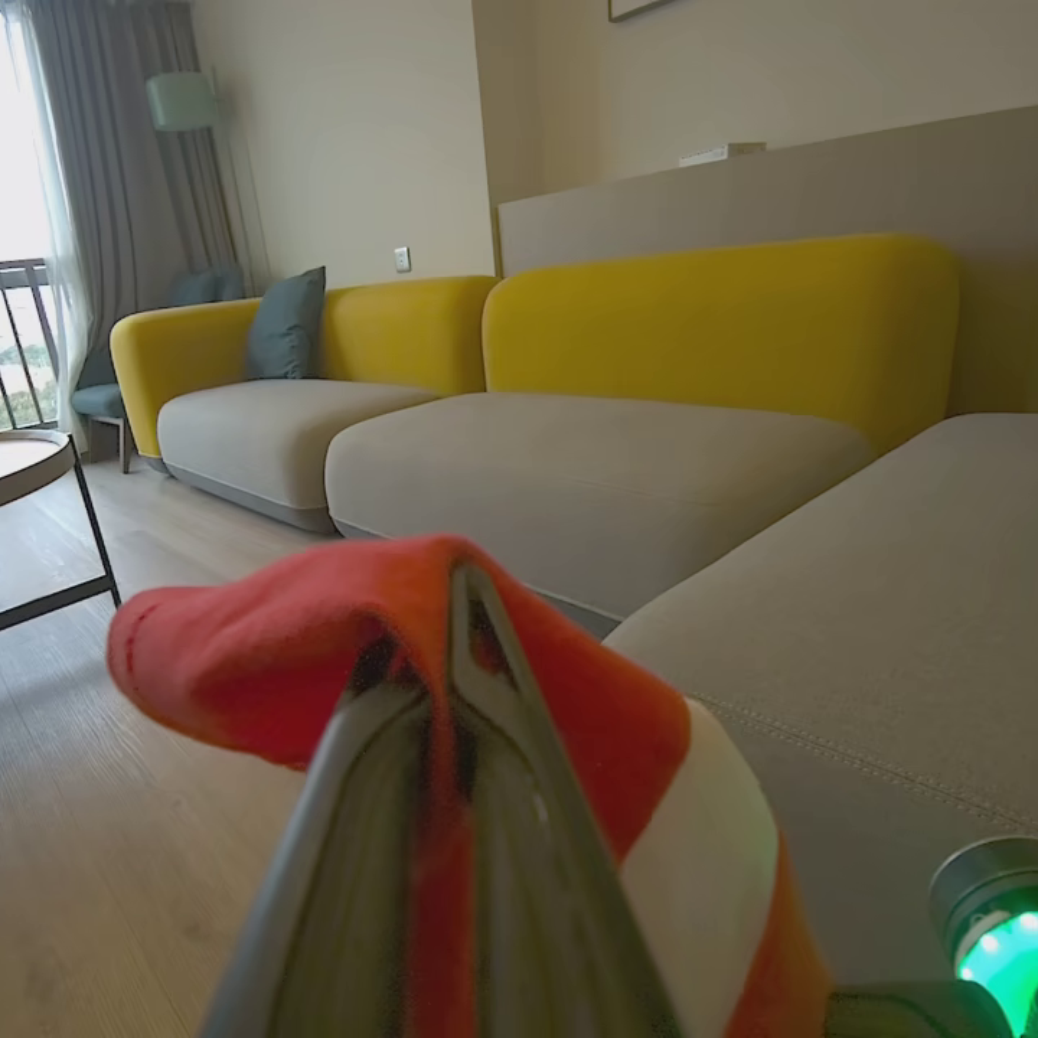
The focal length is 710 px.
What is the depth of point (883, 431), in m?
1.32
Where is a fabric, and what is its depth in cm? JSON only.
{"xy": [681, 841], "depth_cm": 11.6}
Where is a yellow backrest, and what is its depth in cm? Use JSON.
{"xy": [790, 326], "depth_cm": 138.9}
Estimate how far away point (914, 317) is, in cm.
127.9
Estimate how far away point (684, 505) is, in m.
1.03
